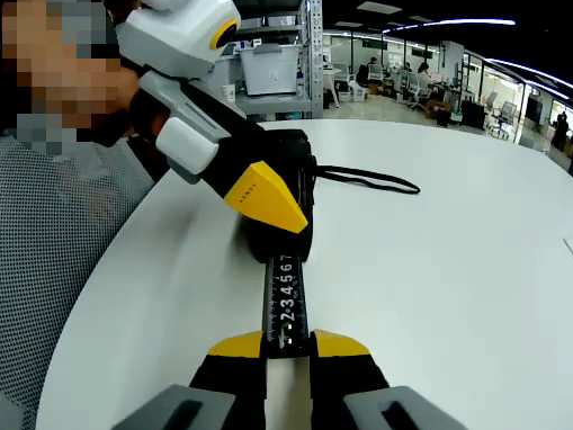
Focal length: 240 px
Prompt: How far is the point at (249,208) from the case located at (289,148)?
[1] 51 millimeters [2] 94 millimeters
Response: [1] 51 millimeters

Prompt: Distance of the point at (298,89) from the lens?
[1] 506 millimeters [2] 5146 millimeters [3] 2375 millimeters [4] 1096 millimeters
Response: [4] 1096 millimeters

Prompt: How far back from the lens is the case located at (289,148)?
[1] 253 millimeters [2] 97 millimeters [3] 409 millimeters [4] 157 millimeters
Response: [4] 157 millimeters

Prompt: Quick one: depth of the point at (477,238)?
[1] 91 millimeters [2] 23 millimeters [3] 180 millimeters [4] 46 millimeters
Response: [3] 180 millimeters

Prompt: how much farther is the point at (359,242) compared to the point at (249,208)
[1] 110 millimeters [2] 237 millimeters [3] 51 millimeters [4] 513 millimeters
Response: [3] 51 millimeters

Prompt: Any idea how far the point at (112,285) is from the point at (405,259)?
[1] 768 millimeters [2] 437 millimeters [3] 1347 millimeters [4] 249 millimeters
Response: [4] 249 millimeters

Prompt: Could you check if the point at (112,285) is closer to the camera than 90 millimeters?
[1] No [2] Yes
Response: [1] No

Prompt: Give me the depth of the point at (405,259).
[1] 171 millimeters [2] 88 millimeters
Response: [1] 171 millimeters

